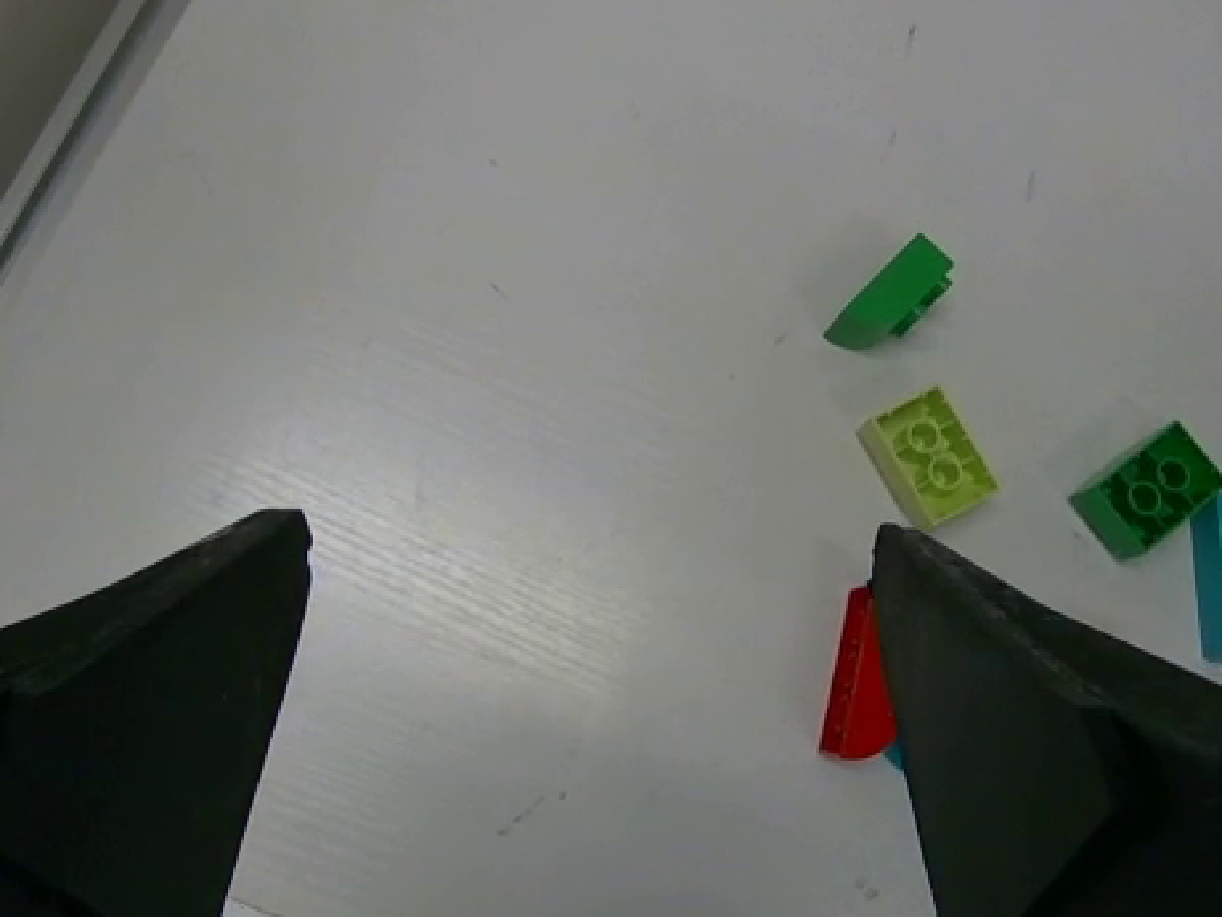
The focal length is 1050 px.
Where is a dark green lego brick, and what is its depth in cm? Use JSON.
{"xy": [1146, 496], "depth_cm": 40.3}
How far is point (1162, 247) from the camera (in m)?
0.449
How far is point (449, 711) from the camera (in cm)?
38.2
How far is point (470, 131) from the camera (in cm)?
43.9
